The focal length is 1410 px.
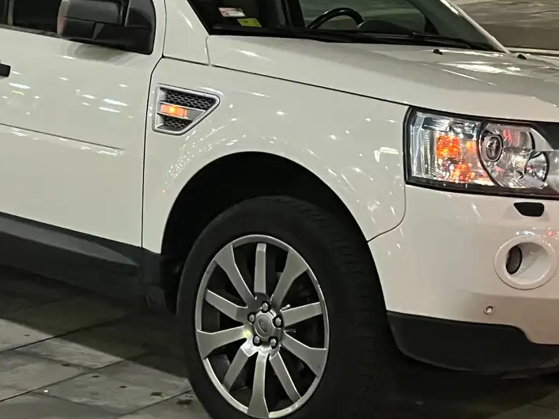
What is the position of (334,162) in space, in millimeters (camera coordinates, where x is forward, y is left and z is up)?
(4513, -175, 151)

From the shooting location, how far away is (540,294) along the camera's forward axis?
4.34 metres

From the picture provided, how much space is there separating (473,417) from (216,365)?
103 cm

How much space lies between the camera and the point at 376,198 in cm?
442

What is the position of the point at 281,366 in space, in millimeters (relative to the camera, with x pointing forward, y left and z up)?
(4704, -5, -523)

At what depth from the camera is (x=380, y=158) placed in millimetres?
4428

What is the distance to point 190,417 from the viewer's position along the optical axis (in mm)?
5140

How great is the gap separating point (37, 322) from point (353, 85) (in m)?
2.42

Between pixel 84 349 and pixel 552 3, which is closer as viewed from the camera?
pixel 84 349

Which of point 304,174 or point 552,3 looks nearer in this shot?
point 304,174

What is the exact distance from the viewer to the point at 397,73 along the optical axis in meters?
4.64

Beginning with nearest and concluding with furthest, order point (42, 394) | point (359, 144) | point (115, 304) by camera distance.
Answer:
point (359, 144)
point (42, 394)
point (115, 304)

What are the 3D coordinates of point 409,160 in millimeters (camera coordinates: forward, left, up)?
(4383, -404, 152)

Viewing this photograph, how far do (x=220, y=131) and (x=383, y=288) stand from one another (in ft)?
2.75

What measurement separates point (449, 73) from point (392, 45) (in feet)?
2.24

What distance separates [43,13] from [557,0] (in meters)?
31.7

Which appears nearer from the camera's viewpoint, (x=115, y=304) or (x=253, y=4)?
(x=253, y=4)

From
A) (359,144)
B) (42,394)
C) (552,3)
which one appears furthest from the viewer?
(552,3)

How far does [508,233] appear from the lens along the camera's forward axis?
429 cm

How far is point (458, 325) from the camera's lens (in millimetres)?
4376

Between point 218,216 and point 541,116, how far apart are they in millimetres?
1182

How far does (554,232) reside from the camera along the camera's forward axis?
4318mm

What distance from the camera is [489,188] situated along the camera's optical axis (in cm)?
433
